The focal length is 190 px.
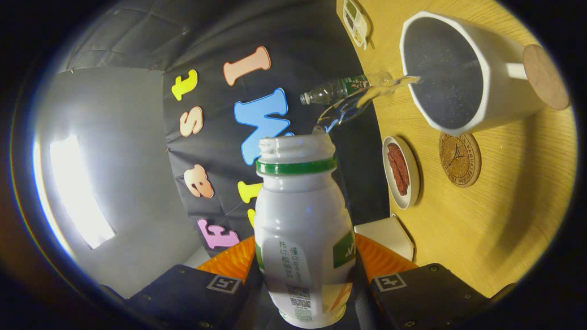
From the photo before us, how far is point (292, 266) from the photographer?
0.079 metres

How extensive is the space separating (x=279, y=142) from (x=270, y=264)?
72mm

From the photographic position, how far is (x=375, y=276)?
0.064m

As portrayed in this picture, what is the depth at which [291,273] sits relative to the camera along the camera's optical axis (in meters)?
0.080

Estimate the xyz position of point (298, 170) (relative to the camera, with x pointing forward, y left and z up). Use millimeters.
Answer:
(79, -2, -3)

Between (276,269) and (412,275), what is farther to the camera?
(276,269)

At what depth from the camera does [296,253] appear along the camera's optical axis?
3.02 inches

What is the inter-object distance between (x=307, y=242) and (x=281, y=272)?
29mm

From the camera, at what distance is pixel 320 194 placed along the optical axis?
8.2cm

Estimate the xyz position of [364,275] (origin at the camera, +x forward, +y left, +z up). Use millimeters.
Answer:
(73, -34, -65)

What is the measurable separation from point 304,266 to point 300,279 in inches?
0.50

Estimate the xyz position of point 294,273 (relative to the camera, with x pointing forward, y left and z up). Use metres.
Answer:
(0.079, 0.001, -0.063)

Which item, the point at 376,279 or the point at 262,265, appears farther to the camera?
the point at 262,265

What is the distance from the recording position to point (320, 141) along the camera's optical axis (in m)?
0.082

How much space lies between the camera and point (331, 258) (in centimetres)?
7.8

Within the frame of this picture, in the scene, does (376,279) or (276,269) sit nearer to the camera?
(376,279)

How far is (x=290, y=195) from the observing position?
0.265ft

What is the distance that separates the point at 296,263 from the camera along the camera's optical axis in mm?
78

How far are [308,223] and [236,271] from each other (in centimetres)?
5.2

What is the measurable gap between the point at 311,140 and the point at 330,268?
0.073 metres

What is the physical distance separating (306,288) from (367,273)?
0.034 metres
